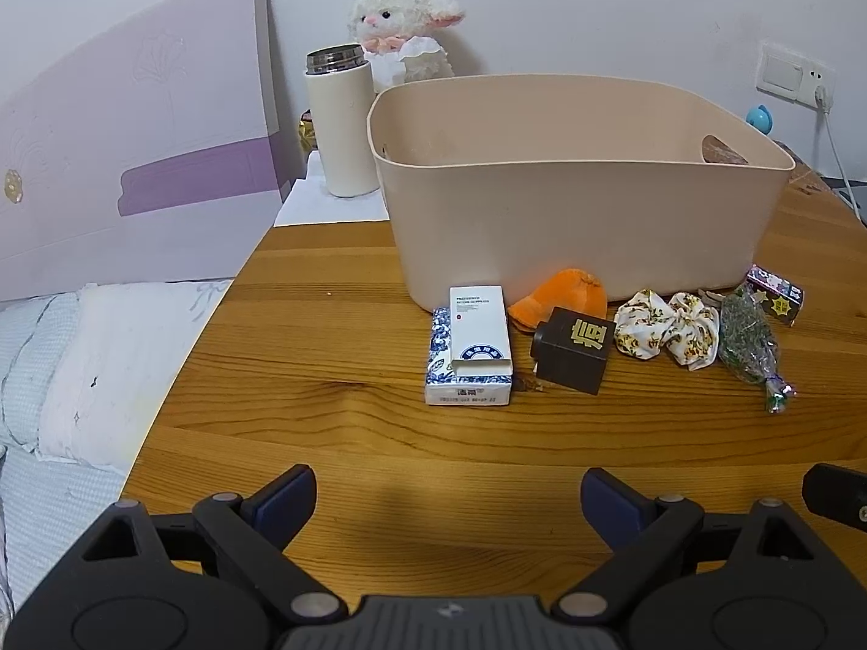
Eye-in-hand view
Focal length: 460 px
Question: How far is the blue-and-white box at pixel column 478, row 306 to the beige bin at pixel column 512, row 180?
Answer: My estimate is 76 mm.

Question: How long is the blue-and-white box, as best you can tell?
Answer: Roughly 70 mm at its longest.

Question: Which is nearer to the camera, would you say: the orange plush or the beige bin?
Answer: The beige bin sits closer.

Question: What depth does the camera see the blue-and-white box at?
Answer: It's 261 mm away.

